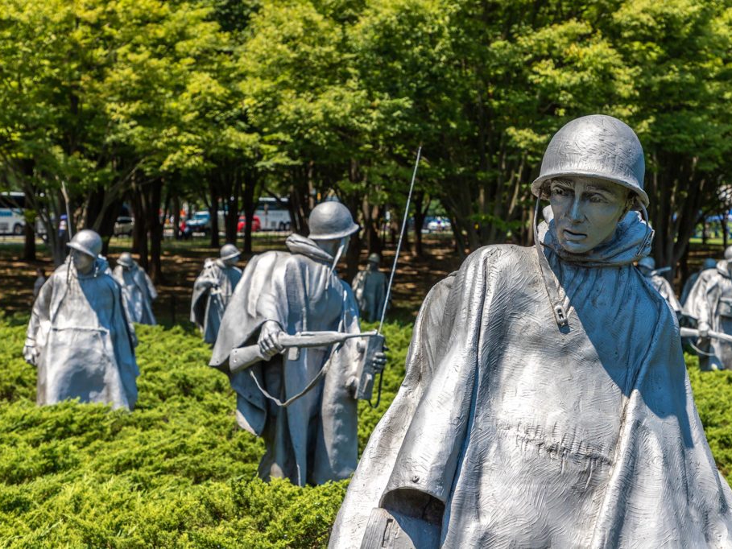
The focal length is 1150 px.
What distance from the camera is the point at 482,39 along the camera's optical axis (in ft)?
67.2

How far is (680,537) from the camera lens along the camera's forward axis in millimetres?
2971

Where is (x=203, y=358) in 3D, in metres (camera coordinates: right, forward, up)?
(-2.30, 16.26, -1.19)

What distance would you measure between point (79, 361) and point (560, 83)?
10.1 meters

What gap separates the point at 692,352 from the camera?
1981 centimetres

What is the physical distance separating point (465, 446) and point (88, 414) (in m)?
7.91

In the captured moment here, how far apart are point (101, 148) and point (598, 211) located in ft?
68.0

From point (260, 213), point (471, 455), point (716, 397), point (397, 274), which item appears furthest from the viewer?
point (260, 213)

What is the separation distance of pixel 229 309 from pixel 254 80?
14.6 meters

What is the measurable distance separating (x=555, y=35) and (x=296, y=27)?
4.92 m

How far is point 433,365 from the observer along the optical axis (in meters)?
3.17

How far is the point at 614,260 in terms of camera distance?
314 centimetres

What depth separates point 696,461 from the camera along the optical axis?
3.13 metres

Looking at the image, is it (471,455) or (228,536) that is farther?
(228,536)

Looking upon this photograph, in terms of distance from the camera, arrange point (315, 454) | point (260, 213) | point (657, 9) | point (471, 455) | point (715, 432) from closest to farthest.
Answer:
point (471, 455) → point (315, 454) → point (715, 432) → point (657, 9) → point (260, 213)

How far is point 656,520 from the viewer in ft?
9.68

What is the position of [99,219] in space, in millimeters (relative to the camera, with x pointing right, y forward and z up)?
(-5354, 23161, 1108)

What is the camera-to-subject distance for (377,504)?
122 inches

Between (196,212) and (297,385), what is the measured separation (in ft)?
234

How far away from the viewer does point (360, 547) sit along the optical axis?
9.83 feet

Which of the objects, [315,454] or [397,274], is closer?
[315,454]

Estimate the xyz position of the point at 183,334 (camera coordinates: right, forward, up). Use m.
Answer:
(-3.07, 19.34, -1.01)
